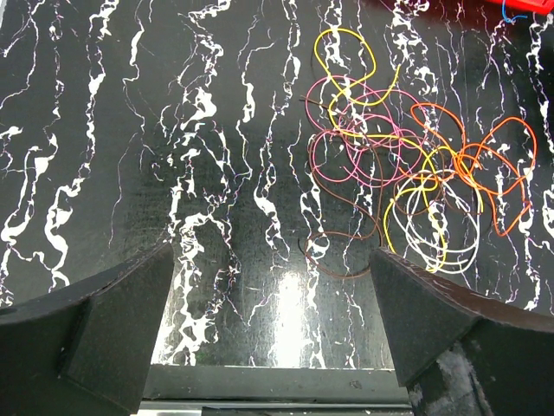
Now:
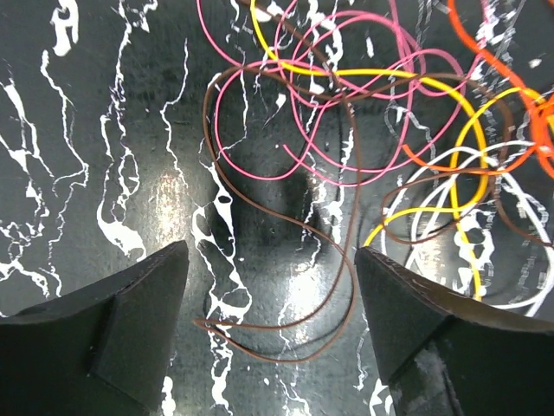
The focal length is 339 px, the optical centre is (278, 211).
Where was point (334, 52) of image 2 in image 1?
[363, 129]
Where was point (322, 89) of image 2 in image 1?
[359, 144]
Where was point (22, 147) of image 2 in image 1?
[222, 159]
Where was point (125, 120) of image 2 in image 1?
[271, 151]
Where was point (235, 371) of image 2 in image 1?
[320, 285]
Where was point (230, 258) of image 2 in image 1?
[318, 220]
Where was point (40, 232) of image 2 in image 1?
[224, 200]
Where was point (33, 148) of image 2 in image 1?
[227, 160]
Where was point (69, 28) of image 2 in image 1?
[250, 111]
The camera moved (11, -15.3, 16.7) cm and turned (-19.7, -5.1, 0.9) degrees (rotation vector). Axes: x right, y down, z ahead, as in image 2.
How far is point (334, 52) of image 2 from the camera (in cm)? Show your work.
In image 1: (363, 129)
Lens distortion: small
Corrected for the turn = (363, 129) rotated by (19.7, 5.1, -0.9) degrees = (411, -19)
Shift in x = 411 − 334 = 77 px
Pixels from centre = 411 − 278 = 133 px
Depth = (focal length × move right − pixels from centre × move ahead) ÷ shift = (339 × 11 − 133 × 16.7) ÷ 77 = (3729 − 2221.1) ÷ 77 = 1507.9 ÷ 77 = 19.6 cm
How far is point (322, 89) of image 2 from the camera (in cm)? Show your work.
In image 1: (359, 144)
Lens distortion: small
Corrected for the turn = (359, 144) rotated by (19.7, 5.1, -0.9) degrees = (404, 2)
Shift in y = 2 − 89 = -87 px
Pixels from centre = 2 − 211 = -209 px
Depth = (focal length × move down − pixels from centre × move ahead) ÷ shift = (339 × (-15.3) − (-209) × 16.7) ÷ (-87) = (-5186.7 − (-3490.3)) ÷ (-87) = -1696.4 ÷ (-87) = 19.5 cm
